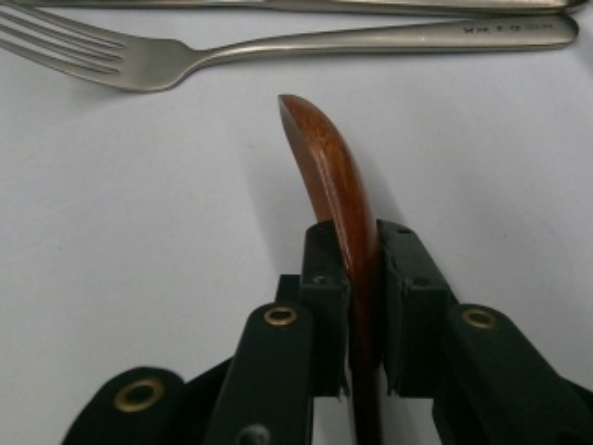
How far away from the viewer does the brown wooden spoon near (332, 167) sit in millimetres? Number only.
85
The brown wooden spoon near (332, 167) from the point at (321, 39), distance in millimetres? Number only.
75
I'd like the distance from the camera to the point at (395, 101). (Unit: millimetres) Number only.
131
which is deeper the point at (466, 275) or the point at (321, 39)
point at (321, 39)
Measure the straight-line distance from the point at (466, 275) to the point at (264, 277). (Unit: millimetres) Number only.
56
At what distance from the camera does the point at (264, 277) appear in millimetres? Number only.
116
From where the camera sits, does the point at (338, 34) lie nearer than the point at (534, 321)? Reply YES or NO.
NO
Estimate the distance between the camera and the point at (492, 332). (Unit: millimetres) Number only.
61
